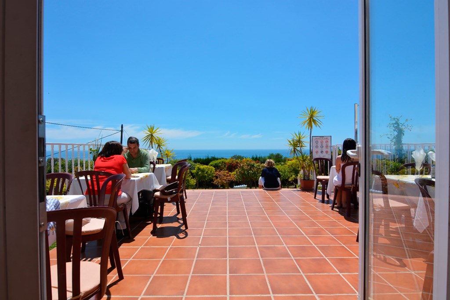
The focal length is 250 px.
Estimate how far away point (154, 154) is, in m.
5.164
